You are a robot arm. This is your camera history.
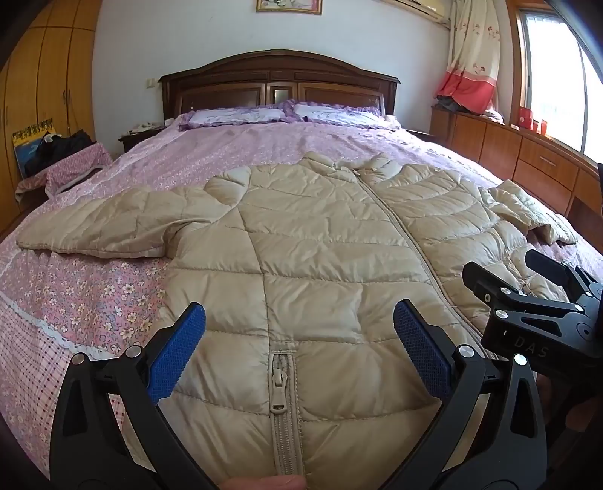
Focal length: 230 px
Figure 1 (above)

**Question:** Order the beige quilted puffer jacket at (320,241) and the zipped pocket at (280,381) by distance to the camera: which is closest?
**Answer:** The zipped pocket.

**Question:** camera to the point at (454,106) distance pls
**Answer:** 145.3 cm.

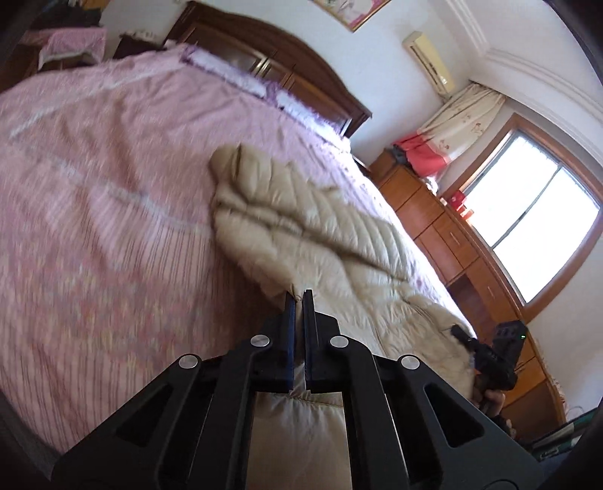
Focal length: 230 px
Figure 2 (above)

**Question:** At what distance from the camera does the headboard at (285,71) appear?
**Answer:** 158.3 cm.

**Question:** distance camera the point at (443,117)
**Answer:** 200.1 cm.

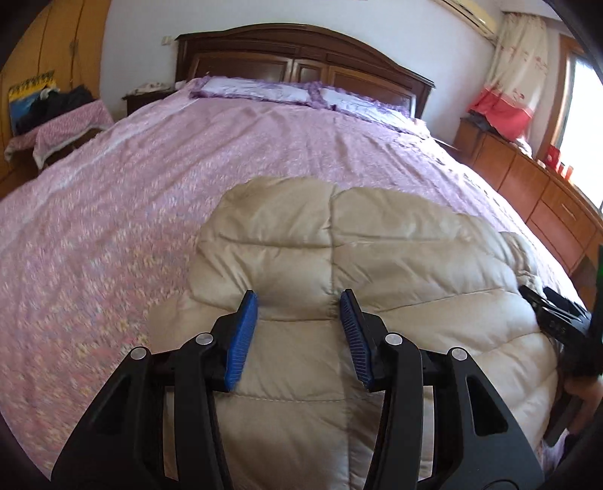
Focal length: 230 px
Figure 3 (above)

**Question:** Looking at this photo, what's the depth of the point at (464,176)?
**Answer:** 72.4 cm.

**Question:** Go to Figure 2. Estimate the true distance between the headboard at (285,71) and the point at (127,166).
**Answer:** 191.9 cm.

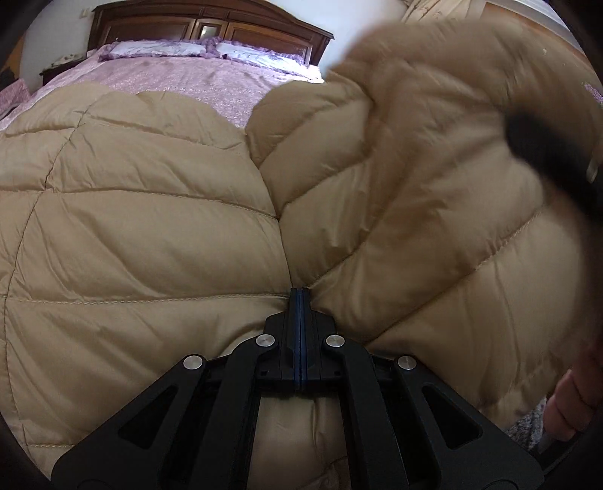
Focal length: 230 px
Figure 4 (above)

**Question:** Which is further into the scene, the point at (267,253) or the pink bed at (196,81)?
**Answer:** The pink bed at (196,81).

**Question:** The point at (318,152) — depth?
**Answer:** 12.5 cm.

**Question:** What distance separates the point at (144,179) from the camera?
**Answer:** 9.5 cm.

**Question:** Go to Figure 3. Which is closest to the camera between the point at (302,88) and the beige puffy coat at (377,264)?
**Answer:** The beige puffy coat at (377,264).

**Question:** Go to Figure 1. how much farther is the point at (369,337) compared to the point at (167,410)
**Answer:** 4.8 cm.

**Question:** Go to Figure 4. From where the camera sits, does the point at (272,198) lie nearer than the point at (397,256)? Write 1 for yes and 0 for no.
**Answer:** 0

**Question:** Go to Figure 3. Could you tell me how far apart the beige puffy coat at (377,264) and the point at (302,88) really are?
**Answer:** 154.2 cm.

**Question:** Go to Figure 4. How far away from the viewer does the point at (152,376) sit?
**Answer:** 6.5 cm.

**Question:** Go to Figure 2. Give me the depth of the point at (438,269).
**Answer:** 162.5 cm.

